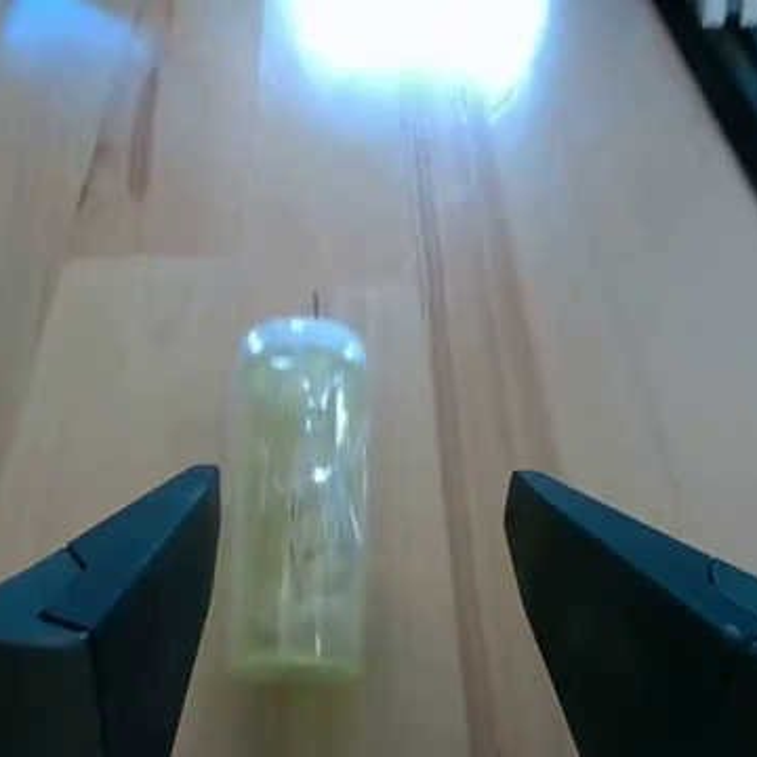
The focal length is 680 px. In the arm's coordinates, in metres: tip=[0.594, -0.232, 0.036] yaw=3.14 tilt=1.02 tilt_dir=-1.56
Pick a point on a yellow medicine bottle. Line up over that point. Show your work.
Yellow medicine bottle: at (303, 495)
Where the gripper would land: (361, 566)
Offset right in the image ≈ -0.011 m
Offset up in the image ≈ 0.012 m
Image right, in the arm's axes = (cos(yaw), sin(yaw)) = (cos(3.14), sin(3.14)) = (-1.000, 0.002)
Image up, in the arm's axes = (-sin(yaw), cos(yaw)) = (-0.002, -1.000)
Move = offset right × image right + offset up × image up = -0.011 × (-1.000, 0.002) + 0.012 × (-0.002, -1.000) = (0.011, -0.012) m
New position = tip + move = (0.594, -0.232) + (0.011, -0.012) = (0.605, -0.244) m
Length of the move = √(0.011² + (-0.012)²) = 0.016 m
Lined up to begin with (within 0.02 m)? 0.016 < 0.02, so yes
